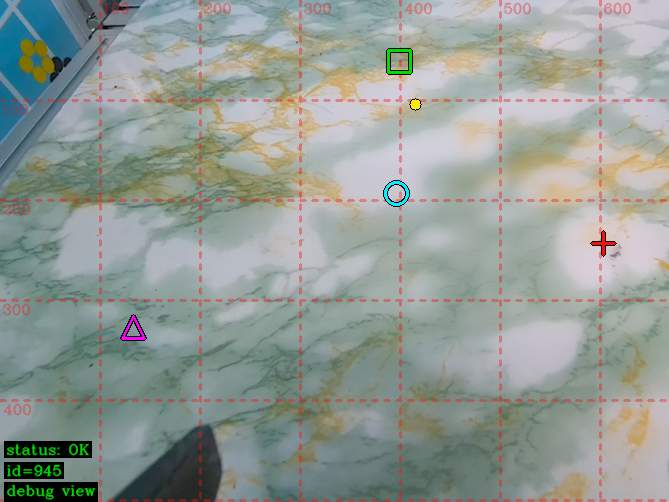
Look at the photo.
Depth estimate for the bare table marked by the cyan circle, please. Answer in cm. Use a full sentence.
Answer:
The bare table marked by the cyan circle has a depth from the camera of 24.0 cm.
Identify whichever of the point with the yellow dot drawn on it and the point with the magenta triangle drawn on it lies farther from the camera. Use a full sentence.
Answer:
Checking the point with the yellow dot drawn on it against the point with the magenta triangle drawn on it, the farther from the camera turns out to be the point with the yellow dot drawn on it.
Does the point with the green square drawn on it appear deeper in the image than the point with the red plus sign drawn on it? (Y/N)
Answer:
Y.
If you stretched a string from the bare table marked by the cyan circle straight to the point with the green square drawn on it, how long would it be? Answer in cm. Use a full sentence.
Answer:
The real-world distance between the bare table marked by the cyan circle and the point with the green square drawn on it is approximately 11.4 cm.
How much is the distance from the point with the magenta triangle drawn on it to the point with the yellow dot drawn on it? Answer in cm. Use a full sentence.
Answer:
In the real scene, the point with the magenta triangle drawn on it and the point with the yellow dot drawn on it are separated by 18.1 cm, point to point.
